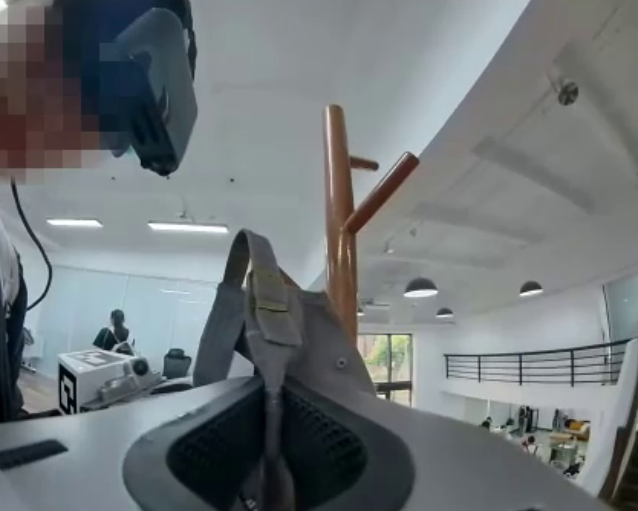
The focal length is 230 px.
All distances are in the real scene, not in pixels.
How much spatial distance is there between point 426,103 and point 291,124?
1.914 m

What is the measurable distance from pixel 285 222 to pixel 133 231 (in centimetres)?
305.5

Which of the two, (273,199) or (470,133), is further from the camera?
(273,199)

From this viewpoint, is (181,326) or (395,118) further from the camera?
(181,326)

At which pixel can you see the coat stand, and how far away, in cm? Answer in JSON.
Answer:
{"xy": [335, 219], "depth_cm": 24.6}

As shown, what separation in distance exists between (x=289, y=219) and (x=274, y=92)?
2423 mm

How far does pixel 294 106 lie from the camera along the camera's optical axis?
226.6 cm

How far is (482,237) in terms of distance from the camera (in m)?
4.591

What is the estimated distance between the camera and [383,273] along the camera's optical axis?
5.646 meters

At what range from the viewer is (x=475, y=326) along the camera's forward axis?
20.786 ft

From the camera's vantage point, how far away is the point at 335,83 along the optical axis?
6.701 feet

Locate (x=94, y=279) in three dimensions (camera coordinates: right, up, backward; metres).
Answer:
(-4.239, -0.412, -3.157)

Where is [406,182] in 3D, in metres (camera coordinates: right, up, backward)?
(0.460, 0.378, -1.188)

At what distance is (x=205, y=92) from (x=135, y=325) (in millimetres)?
3785

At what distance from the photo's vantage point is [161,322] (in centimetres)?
332.6

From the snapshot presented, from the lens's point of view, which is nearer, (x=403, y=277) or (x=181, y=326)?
(x=181, y=326)

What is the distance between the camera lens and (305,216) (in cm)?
420.8

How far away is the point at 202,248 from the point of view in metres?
3.986
